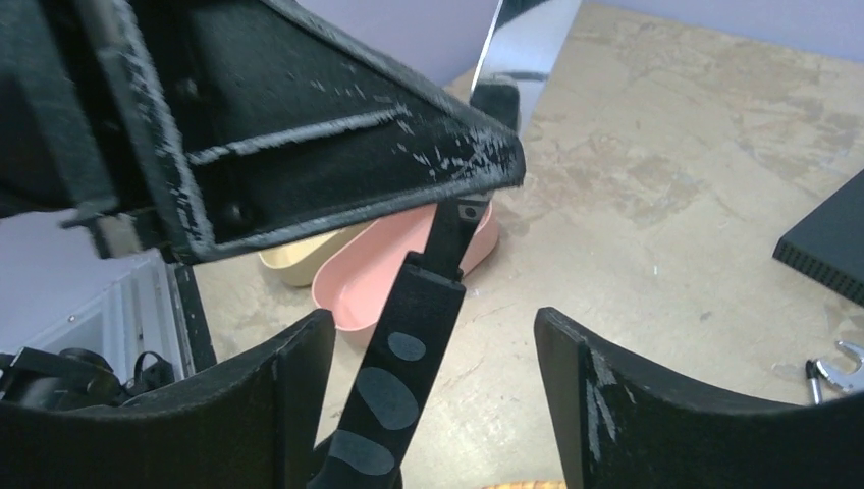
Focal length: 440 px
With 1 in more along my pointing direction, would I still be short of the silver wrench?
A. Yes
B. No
A.
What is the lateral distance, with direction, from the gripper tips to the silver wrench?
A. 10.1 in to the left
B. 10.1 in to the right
B.
